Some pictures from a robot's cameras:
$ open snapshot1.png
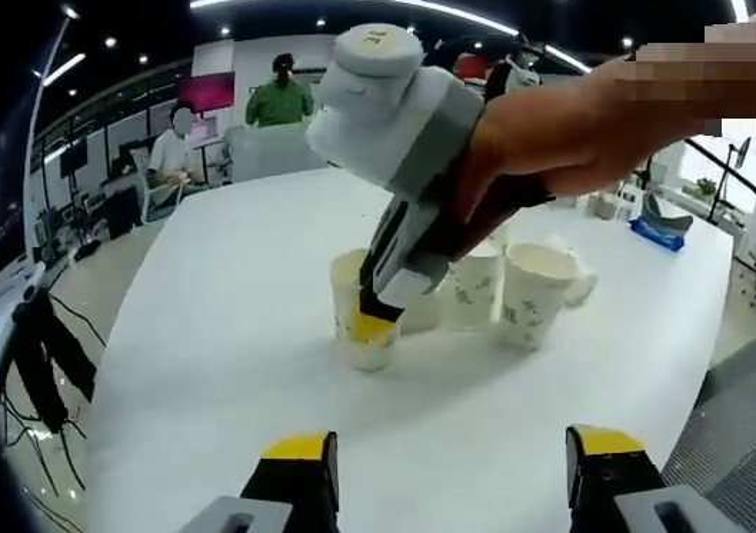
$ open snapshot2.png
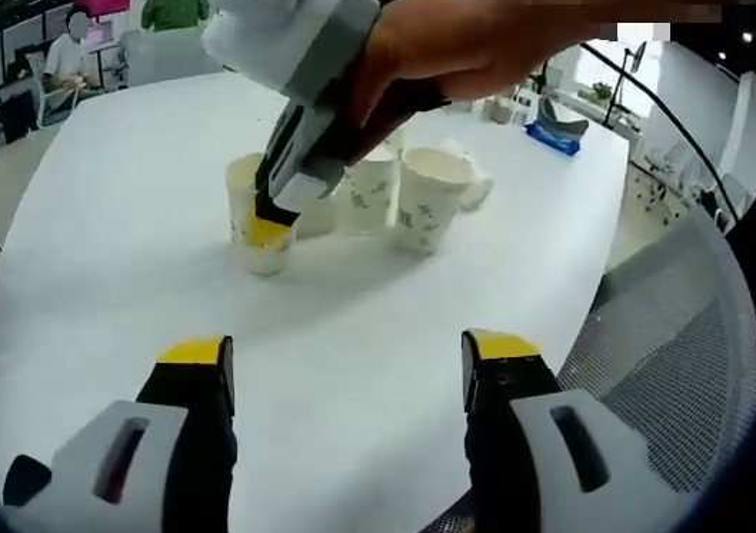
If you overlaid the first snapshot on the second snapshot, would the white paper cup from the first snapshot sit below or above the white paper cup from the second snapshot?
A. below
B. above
A.
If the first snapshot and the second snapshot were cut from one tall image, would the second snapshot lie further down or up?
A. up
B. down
B.
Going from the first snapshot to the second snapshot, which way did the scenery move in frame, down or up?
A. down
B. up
B.
